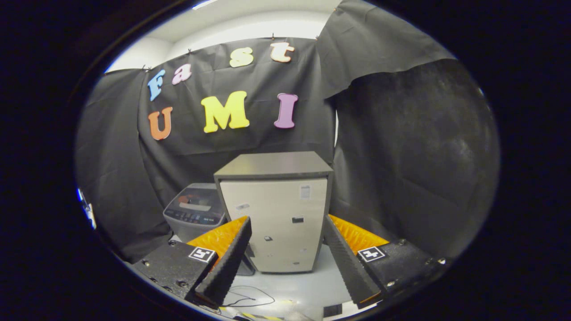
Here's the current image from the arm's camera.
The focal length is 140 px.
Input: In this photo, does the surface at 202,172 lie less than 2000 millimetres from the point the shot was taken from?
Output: Yep.
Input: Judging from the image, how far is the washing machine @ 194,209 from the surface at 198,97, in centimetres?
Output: 93 centimetres.
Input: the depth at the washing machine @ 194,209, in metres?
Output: 0.56 metres.
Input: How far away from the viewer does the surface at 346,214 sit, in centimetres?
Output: 93 centimetres.
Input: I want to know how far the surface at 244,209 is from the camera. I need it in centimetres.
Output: 46 centimetres.
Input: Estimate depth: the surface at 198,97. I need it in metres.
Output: 0.85 metres.
